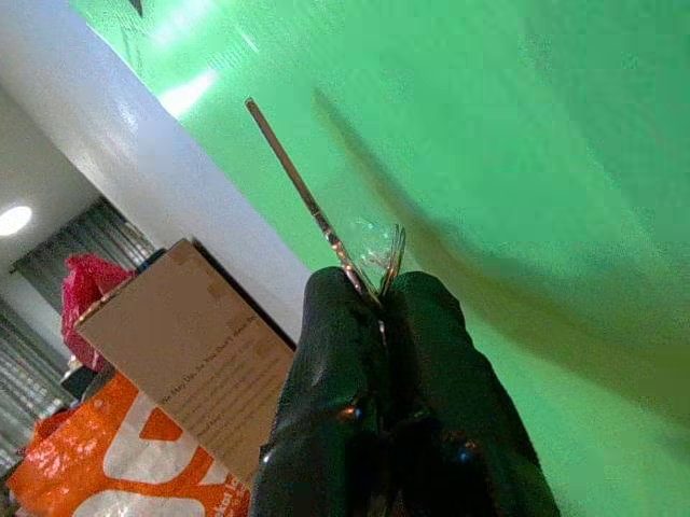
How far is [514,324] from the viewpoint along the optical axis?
10.7cm

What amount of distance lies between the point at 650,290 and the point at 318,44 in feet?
0.253

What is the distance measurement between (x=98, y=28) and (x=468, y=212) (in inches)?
7.71

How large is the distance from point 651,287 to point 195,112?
17.4 cm

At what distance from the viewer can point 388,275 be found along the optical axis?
0.105 meters

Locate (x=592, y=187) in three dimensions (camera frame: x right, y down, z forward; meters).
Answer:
(0.038, -0.010, 0.067)

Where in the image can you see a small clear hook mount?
(375,238)

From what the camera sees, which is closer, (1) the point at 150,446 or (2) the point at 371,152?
(2) the point at 371,152

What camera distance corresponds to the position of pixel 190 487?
0.666 m

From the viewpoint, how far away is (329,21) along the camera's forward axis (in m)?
0.083

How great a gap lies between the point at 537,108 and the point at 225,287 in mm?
543

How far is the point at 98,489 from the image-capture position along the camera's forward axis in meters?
0.653

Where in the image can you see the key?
[307, 194]

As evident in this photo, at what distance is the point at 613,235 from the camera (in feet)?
0.228

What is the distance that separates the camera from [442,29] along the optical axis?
0.218ft

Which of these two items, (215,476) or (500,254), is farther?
(215,476)

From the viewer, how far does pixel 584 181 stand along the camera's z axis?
6.7cm

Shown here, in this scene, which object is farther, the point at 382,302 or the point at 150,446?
the point at 150,446

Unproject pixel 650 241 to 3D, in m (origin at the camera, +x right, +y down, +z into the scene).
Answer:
(0.047, -0.002, 0.066)
